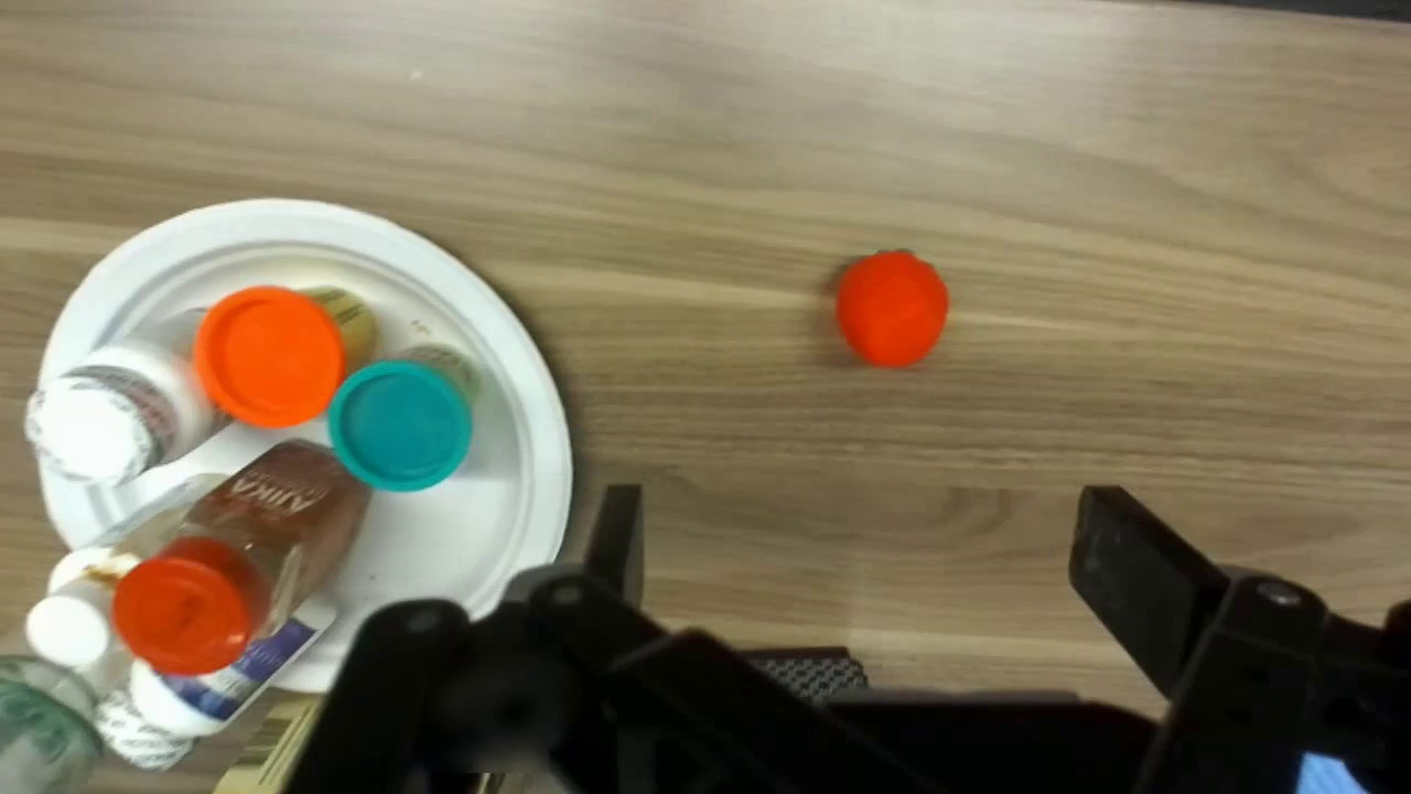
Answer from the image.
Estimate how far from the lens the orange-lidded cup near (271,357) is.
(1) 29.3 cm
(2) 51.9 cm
1
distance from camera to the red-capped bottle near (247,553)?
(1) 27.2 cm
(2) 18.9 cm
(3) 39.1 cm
1
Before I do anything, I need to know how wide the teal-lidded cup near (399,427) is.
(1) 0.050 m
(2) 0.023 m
1
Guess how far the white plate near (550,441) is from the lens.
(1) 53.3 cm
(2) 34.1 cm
2
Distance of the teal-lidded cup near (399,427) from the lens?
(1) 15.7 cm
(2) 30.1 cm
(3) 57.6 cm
2
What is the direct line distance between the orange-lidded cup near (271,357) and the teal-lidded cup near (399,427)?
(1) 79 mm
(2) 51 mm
2
